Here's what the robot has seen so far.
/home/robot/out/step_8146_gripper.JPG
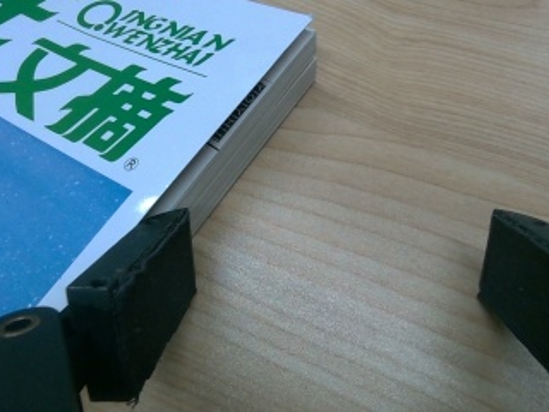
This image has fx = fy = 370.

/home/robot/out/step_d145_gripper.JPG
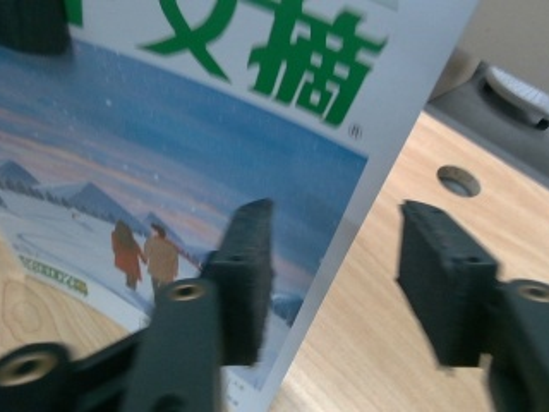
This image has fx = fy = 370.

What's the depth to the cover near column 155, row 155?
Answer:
14 centimetres
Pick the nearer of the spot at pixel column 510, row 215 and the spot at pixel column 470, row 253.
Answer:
the spot at pixel column 470, row 253
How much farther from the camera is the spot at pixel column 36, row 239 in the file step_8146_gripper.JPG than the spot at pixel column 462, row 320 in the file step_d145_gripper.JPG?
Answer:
2 centimetres
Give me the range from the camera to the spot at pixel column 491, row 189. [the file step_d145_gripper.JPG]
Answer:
39 centimetres
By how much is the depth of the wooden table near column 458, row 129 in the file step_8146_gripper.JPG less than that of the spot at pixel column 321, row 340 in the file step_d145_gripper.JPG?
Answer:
13 centimetres
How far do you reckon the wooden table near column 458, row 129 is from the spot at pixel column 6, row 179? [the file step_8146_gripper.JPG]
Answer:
14 centimetres
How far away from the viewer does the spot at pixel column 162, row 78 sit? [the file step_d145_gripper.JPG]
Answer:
12 centimetres
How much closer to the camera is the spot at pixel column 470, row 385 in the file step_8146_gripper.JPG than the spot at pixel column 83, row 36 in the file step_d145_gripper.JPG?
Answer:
3 centimetres
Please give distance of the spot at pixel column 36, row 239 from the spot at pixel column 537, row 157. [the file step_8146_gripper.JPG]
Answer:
15 centimetres
